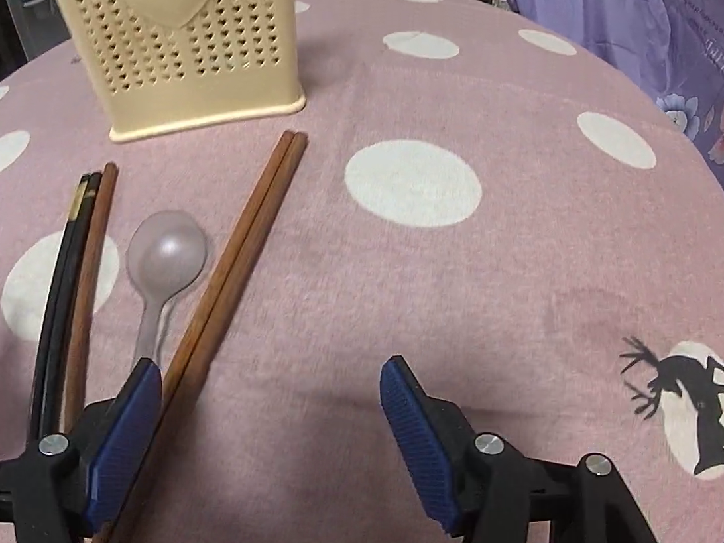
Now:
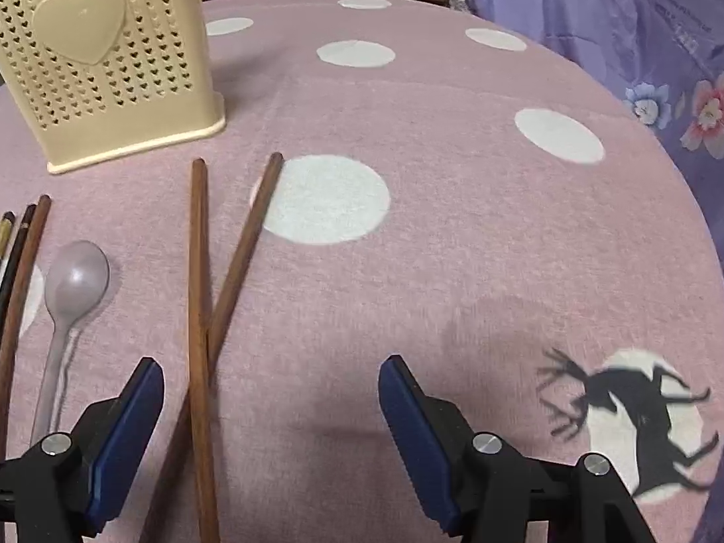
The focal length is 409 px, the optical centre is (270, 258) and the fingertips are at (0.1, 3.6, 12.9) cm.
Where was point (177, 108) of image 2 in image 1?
[260, 81]
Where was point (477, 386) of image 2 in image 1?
[574, 368]
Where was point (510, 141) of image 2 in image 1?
[576, 142]
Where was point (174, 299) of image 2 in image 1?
[280, 275]
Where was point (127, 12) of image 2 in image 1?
out of view
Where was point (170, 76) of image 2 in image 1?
[257, 48]
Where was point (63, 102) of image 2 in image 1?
[138, 66]
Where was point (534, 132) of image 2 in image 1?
[595, 135]
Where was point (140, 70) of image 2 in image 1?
[227, 39]
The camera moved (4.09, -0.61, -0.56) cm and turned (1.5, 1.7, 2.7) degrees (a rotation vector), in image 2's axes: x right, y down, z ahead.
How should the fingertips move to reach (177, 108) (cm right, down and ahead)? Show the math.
Match in image 1: (260, 81)
Lens distortion: too large to triangulate
Depth ≈ 24.1 cm
Right of the camera ≈ -5.9 cm
Down from the camera ≈ -9.5 cm
Offset = (right, down, depth) − fingertips = (-5.9, -9.5, 24.1) − (0.1, 3.6, 12.9) = (-6.0, -13.1, 11.2) cm
Is that point where the fingertips would close? no
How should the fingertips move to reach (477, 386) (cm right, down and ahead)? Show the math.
Match in image 1: (574, 368)
Lens distortion: too large to triangulate
Depth ≈ 12.9 cm
Right of the camera ≈ 7.5 cm
Down from the camera ≈ 4.6 cm
Offset = (right, down, depth) − fingertips = (7.5, 4.6, 12.9) − (0.1, 3.6, 12.9) = (7.4, 1.0, 0.0) cm
Is that point where the fingertips would close? no
